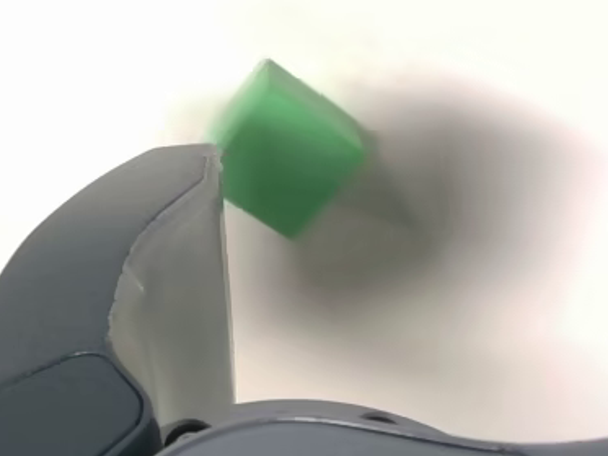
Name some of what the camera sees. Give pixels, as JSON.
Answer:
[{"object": "green cube", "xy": [286, 144]}]

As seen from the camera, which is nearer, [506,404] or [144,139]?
[144,139]

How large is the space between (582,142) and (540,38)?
0.044 metres

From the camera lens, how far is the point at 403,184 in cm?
25.2

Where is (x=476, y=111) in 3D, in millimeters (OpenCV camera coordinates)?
(62, -42, 240)

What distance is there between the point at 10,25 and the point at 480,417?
0.261 m

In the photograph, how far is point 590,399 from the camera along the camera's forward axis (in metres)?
0.303

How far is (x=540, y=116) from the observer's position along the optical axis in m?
0.242

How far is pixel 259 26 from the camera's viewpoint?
0.222 meters

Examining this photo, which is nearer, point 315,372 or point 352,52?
point 352,52

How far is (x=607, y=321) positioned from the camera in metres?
0.284

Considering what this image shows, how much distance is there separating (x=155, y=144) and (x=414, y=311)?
129 millimetres

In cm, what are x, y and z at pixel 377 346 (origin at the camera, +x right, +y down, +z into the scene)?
(3.1, 5.1, 28.6)

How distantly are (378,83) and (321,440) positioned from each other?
18.9cm

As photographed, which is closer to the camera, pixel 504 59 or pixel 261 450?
pixel 261 450

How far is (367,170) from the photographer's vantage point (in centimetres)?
24.9

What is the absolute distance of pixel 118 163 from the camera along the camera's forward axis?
0.243 m

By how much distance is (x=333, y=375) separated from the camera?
293 mm
